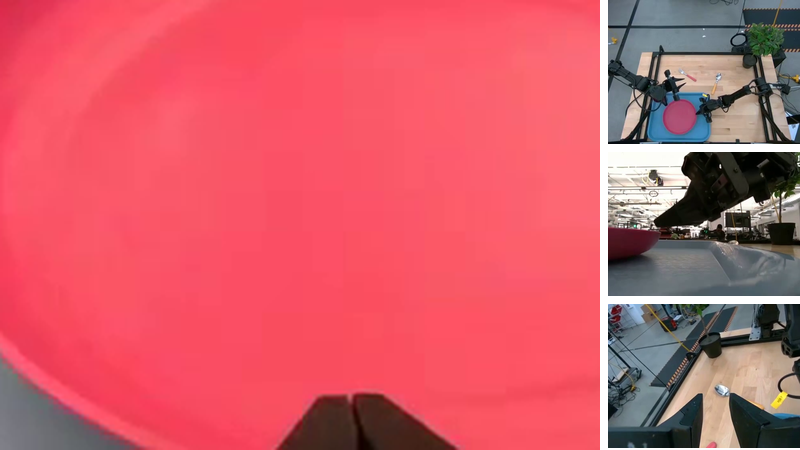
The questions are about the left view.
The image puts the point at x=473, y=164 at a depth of 8.3 inches.
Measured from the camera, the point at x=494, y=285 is 7.1 inches away.
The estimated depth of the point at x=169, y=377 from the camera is 6.5 inches.
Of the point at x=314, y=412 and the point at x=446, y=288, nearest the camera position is the point at x=314, y=412.
